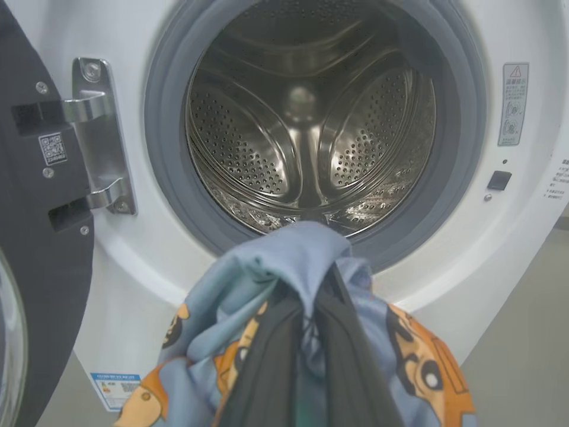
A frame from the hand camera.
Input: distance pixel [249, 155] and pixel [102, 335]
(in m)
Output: 0.367 m
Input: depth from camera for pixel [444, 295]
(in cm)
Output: 36.8 cm
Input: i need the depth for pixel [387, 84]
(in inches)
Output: 20.9 in
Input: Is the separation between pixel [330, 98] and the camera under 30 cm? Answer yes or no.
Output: no
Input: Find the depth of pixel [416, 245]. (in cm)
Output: 34.3 cm
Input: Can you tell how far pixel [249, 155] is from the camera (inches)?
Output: 23.2 in
